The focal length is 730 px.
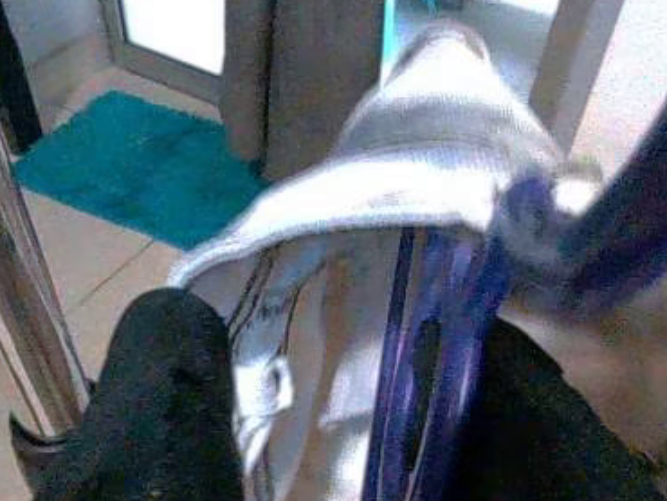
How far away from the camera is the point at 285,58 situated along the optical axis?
1.058m

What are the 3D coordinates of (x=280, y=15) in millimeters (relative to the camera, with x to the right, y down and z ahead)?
(-76, -329, 1030)

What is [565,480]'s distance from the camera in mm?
65

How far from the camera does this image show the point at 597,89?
651 millimetres

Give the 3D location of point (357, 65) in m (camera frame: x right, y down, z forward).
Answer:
(0.031, -0.250, 1.009)

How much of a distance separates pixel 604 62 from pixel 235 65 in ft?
2.045

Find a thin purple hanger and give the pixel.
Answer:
(420, 388)

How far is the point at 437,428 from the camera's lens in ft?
0.240

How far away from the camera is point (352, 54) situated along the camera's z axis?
3.287ft

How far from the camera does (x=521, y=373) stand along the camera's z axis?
7.6 centimetres

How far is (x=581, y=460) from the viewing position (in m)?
0.066

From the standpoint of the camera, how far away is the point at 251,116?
1155mm
